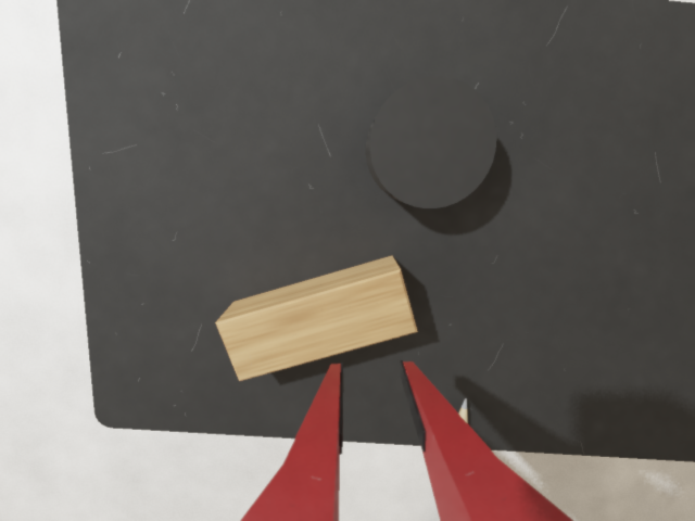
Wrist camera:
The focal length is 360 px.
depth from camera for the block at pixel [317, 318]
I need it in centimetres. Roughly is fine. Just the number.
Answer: 17
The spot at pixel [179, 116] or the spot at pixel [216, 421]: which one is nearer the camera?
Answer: spot at pixel [179, 116]
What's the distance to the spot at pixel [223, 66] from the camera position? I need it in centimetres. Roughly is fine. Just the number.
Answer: 17
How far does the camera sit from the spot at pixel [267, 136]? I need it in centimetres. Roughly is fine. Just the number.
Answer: 18
